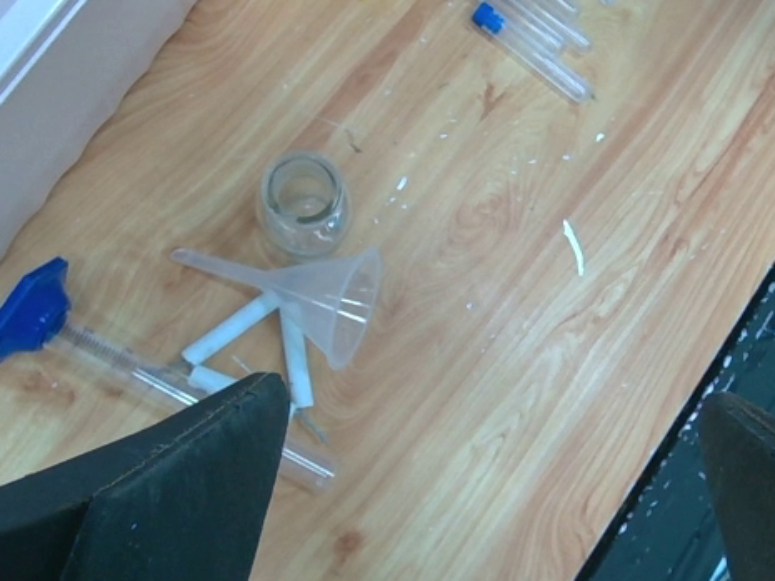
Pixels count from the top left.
Prompt: In this photo, which edge of the funnel at (x=330, y=302) faces toward the thin rod at (x=132, y=372): left or right?
Response: left

Prompt: Does a push to the right in the image carry the funnel at (x=330, y=302) toward or away from the thin rod at (x=132, y=372)?
Response: away from

